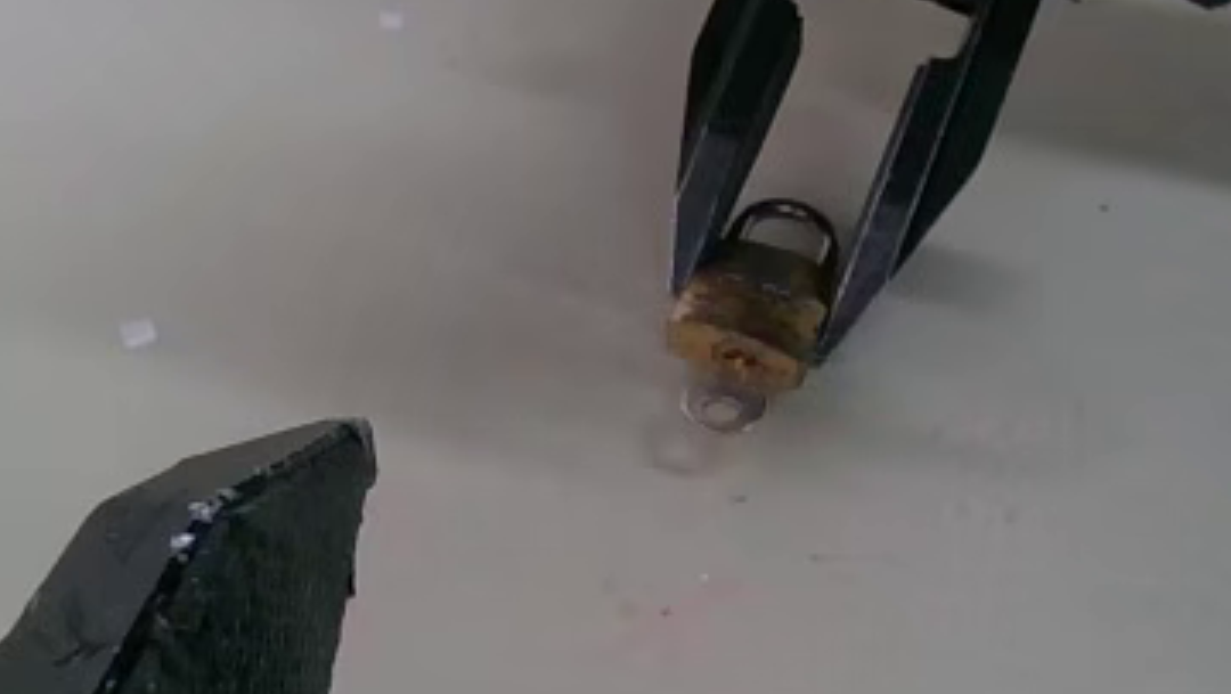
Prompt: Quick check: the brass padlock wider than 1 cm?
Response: Yes.

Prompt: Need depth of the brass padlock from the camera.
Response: 21.2 cm.

